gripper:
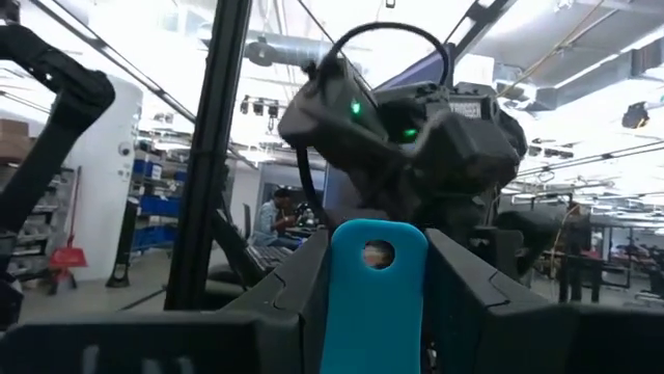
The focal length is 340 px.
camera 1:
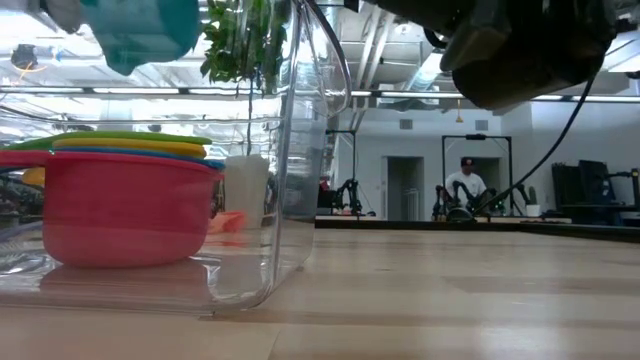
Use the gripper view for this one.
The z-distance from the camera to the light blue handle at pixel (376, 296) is 95 mm.
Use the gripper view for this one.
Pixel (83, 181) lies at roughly 3258 mm from the camera.
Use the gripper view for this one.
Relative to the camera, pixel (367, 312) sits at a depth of 94 mm.
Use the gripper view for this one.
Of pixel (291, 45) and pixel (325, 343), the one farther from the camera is pixel (291, 45).
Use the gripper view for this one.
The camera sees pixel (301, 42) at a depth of 3575 mm.
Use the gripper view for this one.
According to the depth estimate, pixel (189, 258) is 411 mm from the camera.
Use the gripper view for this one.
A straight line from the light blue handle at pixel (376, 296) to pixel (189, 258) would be 373 mm long.
